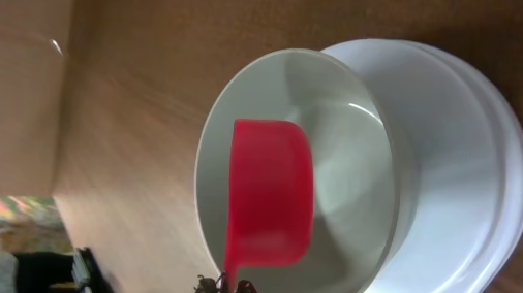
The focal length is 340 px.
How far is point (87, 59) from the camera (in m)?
0.675
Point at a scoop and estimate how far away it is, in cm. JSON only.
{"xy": [270, 215], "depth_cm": 10.6}
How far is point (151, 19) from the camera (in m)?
0.447
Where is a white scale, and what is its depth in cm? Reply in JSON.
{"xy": [437, 97], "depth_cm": 14.0}
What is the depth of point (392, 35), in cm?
19.6
